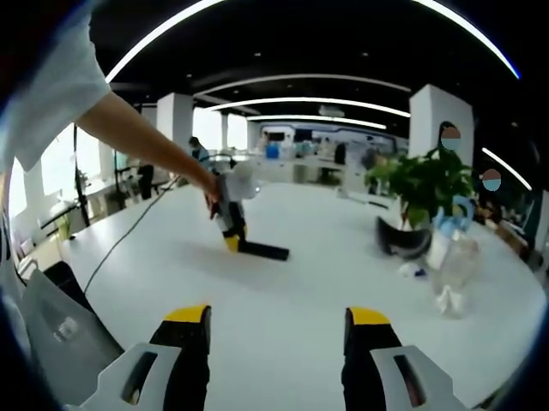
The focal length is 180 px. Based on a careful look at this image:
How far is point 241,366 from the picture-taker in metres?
0.173

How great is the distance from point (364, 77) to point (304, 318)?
3.671 m

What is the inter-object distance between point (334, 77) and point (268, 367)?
3.835 metres

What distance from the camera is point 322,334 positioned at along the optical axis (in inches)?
8.80

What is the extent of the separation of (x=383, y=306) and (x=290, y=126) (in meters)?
5.386

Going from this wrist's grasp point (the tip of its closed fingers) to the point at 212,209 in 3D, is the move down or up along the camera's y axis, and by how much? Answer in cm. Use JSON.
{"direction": "up", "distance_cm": 8.0}

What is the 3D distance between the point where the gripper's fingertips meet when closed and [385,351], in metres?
0.084

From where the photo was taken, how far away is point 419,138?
6.488 ft

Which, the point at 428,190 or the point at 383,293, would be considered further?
the point at 428,190

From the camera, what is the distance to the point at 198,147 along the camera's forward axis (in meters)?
2.366

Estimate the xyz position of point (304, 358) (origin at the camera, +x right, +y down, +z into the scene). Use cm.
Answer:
(3.8, 18.2, 18.8)

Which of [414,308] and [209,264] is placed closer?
[414,308]

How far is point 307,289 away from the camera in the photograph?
1.033ft

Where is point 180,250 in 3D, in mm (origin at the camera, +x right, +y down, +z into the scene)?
(-242, 75, 413)

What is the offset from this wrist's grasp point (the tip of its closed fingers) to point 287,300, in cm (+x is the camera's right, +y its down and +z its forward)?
(0.9, 8.1, 16.1)

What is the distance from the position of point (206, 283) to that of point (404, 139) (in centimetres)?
611.6

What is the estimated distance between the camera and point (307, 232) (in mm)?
530

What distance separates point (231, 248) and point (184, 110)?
4.171m

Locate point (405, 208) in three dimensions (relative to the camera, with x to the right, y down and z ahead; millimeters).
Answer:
(371, -37, 423)

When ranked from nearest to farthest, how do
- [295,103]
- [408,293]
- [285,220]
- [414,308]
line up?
1. [414,308]
2. [408,293]
3. [285,220]
4. [295,103]

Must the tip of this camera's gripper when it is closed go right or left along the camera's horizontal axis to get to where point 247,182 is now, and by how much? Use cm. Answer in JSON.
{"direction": "left", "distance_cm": 6.4}

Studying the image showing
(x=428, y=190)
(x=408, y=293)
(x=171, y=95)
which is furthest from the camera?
(x=171, y=95)

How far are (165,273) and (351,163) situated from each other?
3.204 meters

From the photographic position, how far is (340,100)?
3622 mm

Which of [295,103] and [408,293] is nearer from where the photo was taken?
[408,293]

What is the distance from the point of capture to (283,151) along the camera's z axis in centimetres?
319.2

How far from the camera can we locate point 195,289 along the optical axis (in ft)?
0.976
